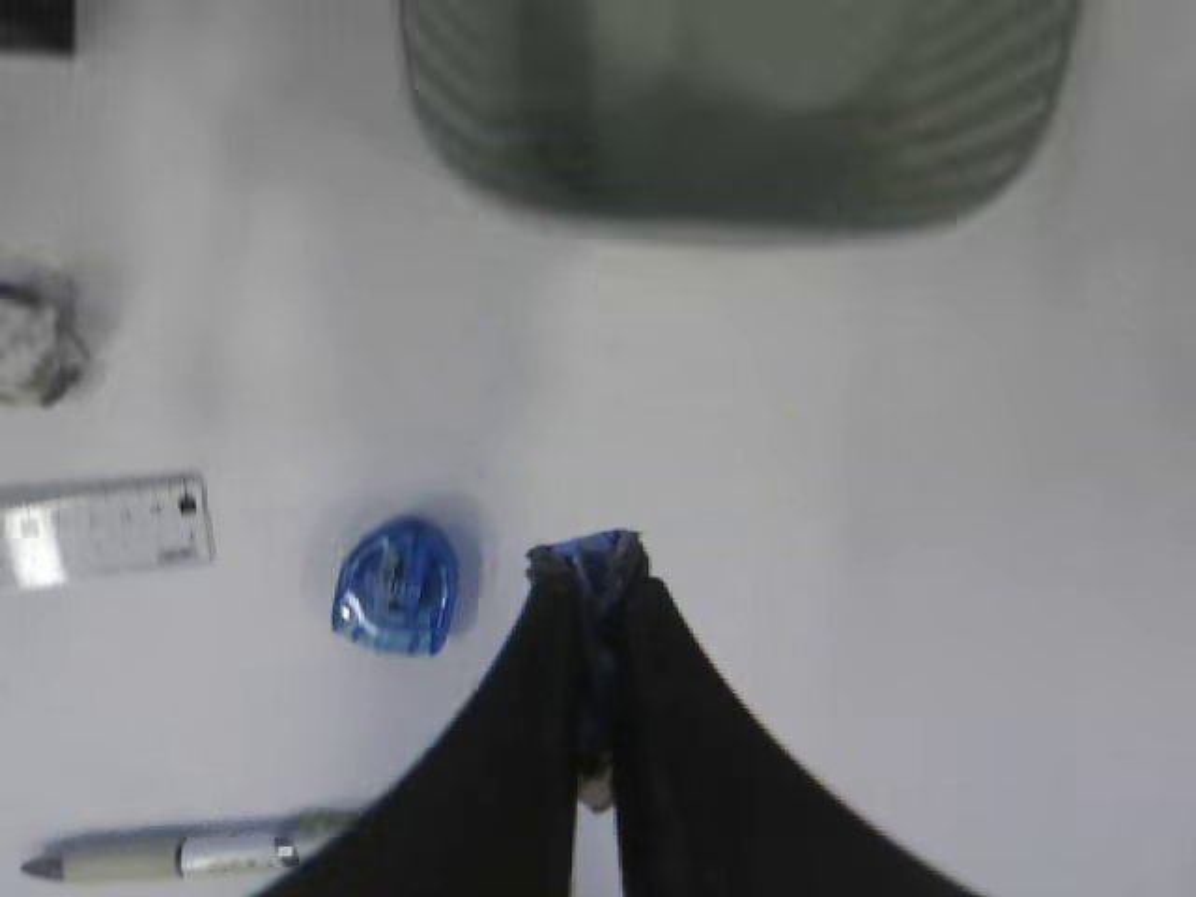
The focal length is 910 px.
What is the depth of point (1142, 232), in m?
0.294
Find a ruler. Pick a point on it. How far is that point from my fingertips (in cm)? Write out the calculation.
Where the fingertips would meet: pixel (592, 605), depth ≈ 12.1 cm
Ruler: pixel (71, 531), depth ≈ 30.5 cm
Forward = object depth − fingertip depth = 30.5 − 12.1 = 18.4 cm
Right of the fingertips ≈ -17.4 cm
Down from the fingertips ≈ 1.4 cm
Distance = √(forward² + right² + down²) = √(18.4² + (-17.4)² + 1.4²) = 25.4 cm
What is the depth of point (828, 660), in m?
0.306
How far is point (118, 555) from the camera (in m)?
0.306
